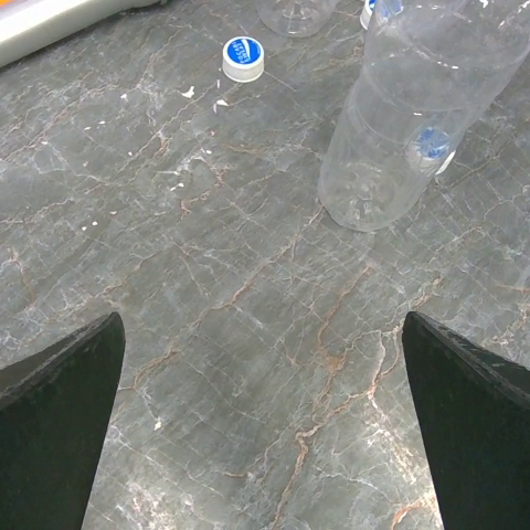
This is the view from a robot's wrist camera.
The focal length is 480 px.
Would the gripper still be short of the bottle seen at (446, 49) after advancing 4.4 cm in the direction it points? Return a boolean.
True
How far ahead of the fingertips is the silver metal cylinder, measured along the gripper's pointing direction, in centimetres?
24.9
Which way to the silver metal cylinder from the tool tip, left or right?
left
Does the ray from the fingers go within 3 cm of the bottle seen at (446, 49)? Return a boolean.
False
